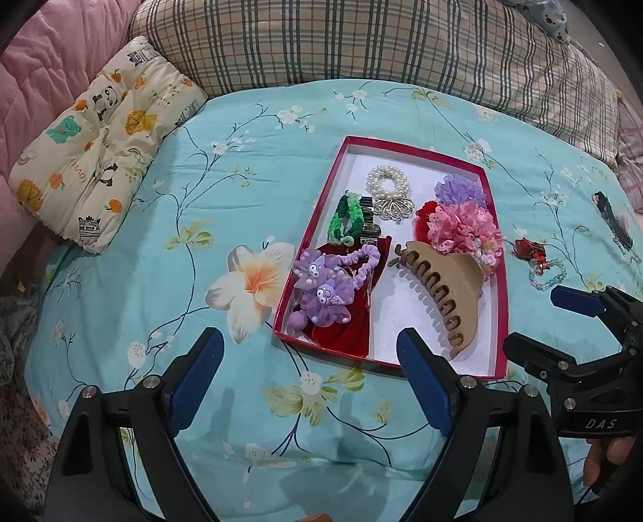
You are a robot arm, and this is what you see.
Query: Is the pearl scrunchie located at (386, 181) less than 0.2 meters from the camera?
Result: no
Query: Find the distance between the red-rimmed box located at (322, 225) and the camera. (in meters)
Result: about 0.268 meters
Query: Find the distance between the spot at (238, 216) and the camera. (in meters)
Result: about 0.289 meters
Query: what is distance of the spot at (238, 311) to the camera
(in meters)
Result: about 0.227 meters
